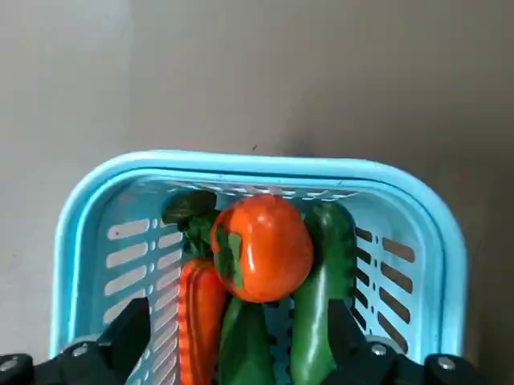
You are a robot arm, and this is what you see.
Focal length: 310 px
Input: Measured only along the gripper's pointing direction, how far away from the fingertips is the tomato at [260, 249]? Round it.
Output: 6 cm
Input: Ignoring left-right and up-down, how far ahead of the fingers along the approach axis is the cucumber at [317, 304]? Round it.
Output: 10 cm
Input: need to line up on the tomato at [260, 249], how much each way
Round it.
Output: right: 1 cm / up: 1 cm
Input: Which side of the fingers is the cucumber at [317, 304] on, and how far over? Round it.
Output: right: 6 cm
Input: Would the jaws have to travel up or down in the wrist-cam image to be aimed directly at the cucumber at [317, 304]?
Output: down
